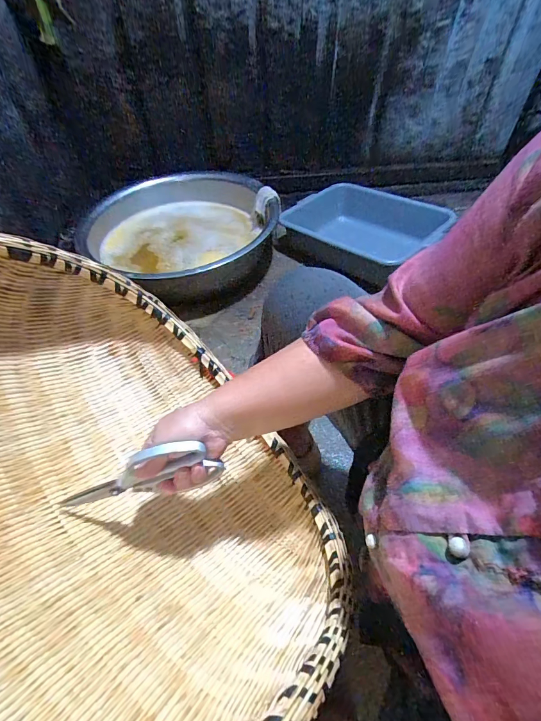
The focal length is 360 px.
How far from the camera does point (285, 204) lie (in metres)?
1.62

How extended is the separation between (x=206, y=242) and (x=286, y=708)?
1318mm

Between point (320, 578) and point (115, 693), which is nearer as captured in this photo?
point (115, 693)

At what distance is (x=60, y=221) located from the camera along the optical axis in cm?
123.2

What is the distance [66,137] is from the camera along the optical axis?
1.31 meters

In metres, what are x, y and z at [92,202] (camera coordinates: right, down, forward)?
(-0.641, -0.571, 1.300)

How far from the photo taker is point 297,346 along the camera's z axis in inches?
14.97

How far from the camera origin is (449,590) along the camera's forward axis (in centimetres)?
19.5

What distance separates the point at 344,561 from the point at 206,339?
82.1 cm

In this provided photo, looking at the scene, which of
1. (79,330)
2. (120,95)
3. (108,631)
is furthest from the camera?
(120,95)

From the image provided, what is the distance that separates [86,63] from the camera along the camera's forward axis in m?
1.18

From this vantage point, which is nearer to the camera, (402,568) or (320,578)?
(402,568)

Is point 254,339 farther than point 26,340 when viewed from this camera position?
Yes

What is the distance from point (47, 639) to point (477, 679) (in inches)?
14.03

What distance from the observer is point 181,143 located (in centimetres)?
148.9

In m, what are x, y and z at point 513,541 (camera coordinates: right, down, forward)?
(0.130, 0.097, 0.195)

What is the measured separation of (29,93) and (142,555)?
1.37m

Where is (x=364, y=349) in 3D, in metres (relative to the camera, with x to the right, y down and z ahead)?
(0.087, -0.010, 0.336)

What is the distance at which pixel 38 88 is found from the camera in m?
1.12

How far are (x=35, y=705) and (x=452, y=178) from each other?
6.476 ft

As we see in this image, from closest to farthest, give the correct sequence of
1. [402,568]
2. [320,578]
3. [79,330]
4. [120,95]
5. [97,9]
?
[402,568]
[320,578]
[79,330]
[97,9]
[120,95]

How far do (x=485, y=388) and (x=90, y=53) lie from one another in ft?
5.09

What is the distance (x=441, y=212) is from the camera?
1.34 m
